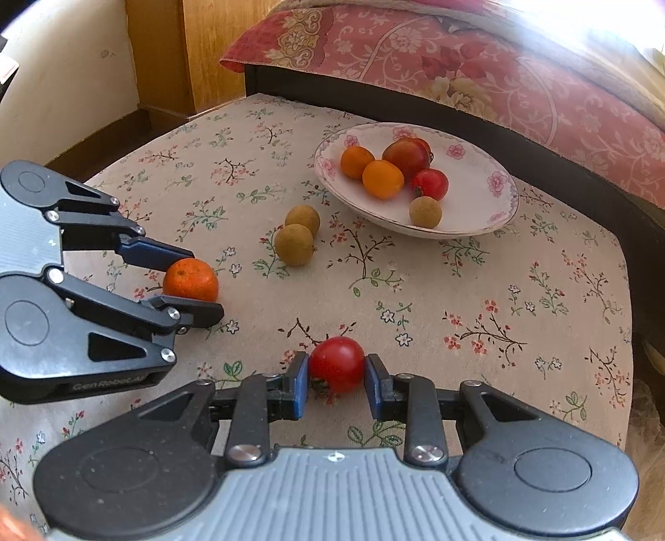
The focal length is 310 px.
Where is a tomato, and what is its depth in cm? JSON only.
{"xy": [336, 364], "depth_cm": 13.2}
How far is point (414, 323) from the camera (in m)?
0.190
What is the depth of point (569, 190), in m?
0.269
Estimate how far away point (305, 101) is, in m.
0.412
